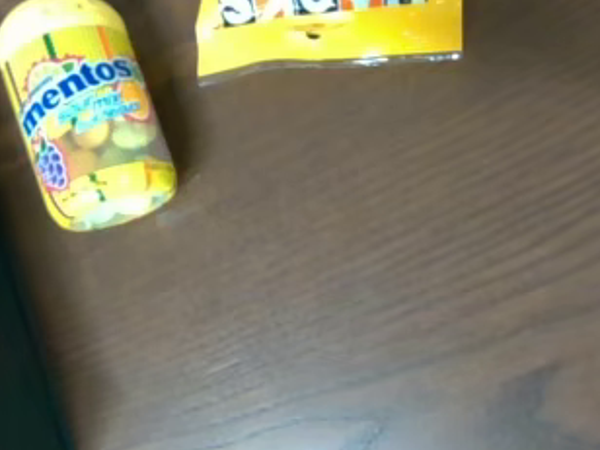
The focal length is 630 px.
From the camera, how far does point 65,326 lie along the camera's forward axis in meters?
0.31

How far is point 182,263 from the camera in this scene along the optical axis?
11.73 inches

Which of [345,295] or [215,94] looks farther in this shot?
[215,94]

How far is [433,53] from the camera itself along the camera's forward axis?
0.892ft

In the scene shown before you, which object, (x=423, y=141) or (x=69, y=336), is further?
(x=69, y=336)

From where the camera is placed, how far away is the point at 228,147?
29.6 cm

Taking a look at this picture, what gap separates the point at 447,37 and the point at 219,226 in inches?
5.07

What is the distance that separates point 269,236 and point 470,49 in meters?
0.12

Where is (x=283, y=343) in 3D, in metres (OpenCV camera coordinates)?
(-0.008, 0.054, 0.284)

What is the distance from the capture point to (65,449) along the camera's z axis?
30.0 cm

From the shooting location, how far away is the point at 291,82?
11.45 inches

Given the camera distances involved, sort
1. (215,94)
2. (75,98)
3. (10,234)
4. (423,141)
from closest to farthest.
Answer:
(75,98) → (423,141) → (215,94) → (10,234)

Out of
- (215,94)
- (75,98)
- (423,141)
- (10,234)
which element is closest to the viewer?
(75,98)

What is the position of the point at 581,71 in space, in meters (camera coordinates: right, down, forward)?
(0.114, -0.062, 0.262)

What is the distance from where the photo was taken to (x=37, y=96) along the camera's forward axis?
25.6cm

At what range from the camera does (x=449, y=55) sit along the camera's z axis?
0.27 meters

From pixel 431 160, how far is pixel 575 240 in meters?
0.07

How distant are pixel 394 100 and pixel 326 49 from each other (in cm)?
3.7

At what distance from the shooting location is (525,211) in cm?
26.4

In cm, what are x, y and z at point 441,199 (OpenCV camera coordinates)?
(6.0, -1.0, 27.2)

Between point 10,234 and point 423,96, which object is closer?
point 423,96

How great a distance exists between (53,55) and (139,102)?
3.8 cm

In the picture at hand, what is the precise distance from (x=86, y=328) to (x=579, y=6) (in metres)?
0.26
